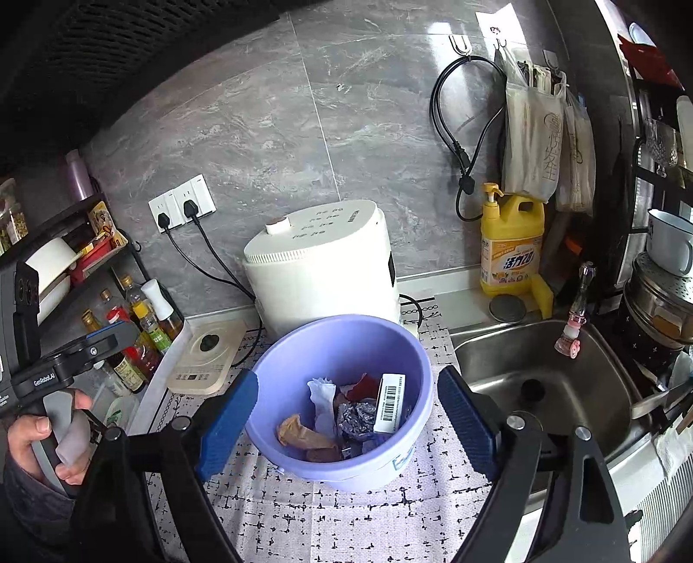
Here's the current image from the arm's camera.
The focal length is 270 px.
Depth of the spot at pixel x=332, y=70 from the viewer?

Its depth is about 34.4 centimetres.

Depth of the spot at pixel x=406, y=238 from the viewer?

Its depth is about 52.7 centimetres.

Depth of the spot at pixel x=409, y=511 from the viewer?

Its depth is about 24.2 centimetres.

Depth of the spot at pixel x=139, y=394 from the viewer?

Its depth is about 50.8 centimetres.

